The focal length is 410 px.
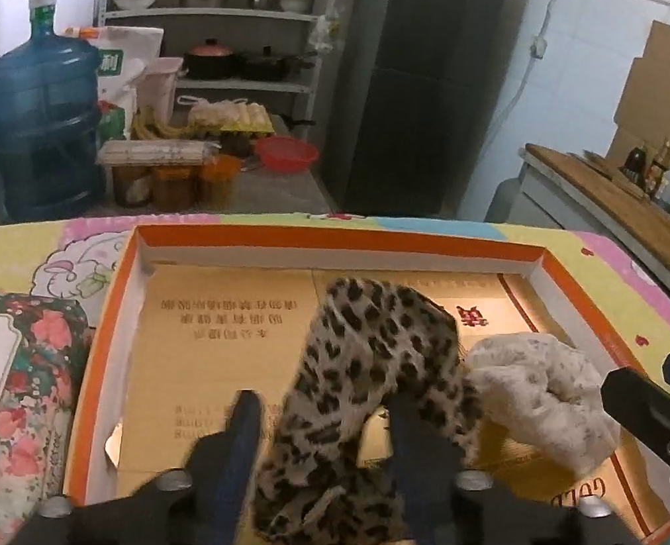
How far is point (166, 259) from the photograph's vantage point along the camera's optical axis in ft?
0.779

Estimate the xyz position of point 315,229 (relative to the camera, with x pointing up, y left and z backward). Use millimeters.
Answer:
(27, 12, -254)

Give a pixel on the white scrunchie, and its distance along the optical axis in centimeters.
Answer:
(541, 393), 17.1 centimeters

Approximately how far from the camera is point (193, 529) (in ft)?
0.210

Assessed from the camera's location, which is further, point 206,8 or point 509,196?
point 206,8

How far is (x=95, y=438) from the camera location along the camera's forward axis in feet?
0.430

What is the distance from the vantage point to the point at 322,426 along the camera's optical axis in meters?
0.115

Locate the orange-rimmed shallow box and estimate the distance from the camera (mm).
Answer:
(336,241), 261 mm

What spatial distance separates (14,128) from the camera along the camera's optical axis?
61.4 cm

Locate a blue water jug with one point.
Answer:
(38, 122)

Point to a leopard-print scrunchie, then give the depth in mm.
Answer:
[363, 367], 114 mm

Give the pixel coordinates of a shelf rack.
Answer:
[230, 9]

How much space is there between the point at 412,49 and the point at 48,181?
1.527 metres

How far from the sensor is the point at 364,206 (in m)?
2.080

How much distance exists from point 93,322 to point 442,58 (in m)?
1.892

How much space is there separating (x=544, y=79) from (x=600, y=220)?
1.141 m

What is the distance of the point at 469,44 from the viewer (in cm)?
163.1

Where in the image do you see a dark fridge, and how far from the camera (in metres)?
[422,69], 1.678 metres

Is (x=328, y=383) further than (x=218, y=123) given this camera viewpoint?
No

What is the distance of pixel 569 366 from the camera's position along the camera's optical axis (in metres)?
0.199

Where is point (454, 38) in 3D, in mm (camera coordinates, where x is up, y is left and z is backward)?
(1079, -548, -1601)

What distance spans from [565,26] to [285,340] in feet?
6.487

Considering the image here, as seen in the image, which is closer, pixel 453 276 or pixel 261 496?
pixel 261 496
